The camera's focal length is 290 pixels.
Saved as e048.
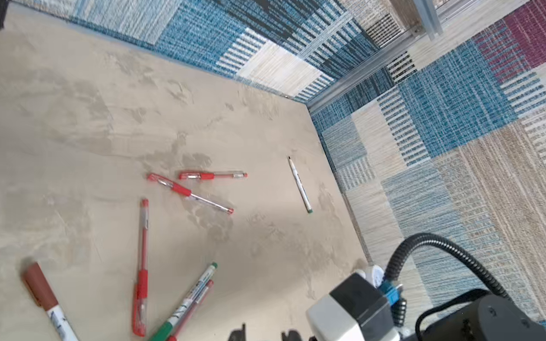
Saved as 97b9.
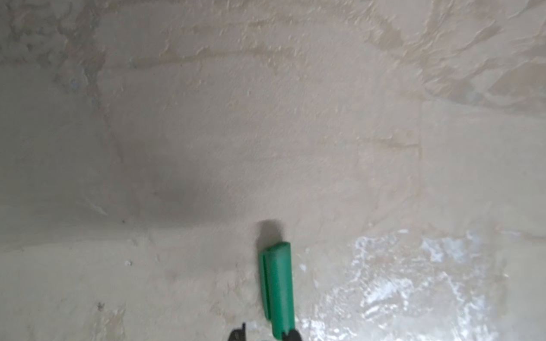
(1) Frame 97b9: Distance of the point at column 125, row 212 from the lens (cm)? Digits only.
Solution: 13.3
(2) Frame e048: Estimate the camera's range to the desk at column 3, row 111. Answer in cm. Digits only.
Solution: 29.8
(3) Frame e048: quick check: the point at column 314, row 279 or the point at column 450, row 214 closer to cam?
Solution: point at column 314, row 279
